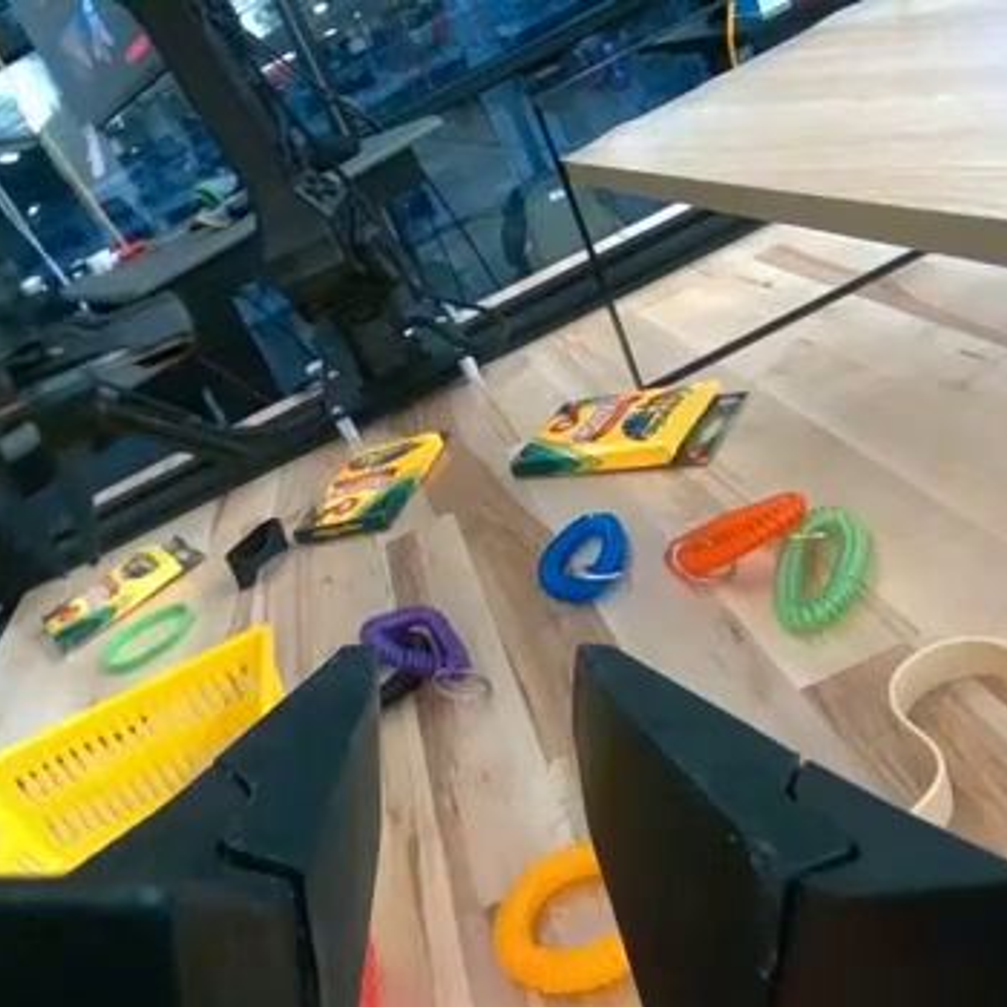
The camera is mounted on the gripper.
Q: Is the yellow basket at pixel [70, 789] farther from the camera than the green coil at pixel [804, 614], or is it the other way around?
A: yellow basket
Q: What's the actual width across the green coil at pixel [804, 614] in inches?
A: 1.2
Q: Say how far the green coil at pixel [804, 614] is from the yellow basket at pixel [70, 789]. In inches, please.
A: 12.2
Q: Estimate depth: the orange coil at pixel [761, 522]. In inches, please.
A: 14.9
Q: From the camera, how far is the purple coil at pixel [415, 643] in inches?
A: 16.6
Q: For the log: distance between the purple coil at pixel [415, 643] and the orange coil at pixel [761, 522] in inches?
A: 6.2
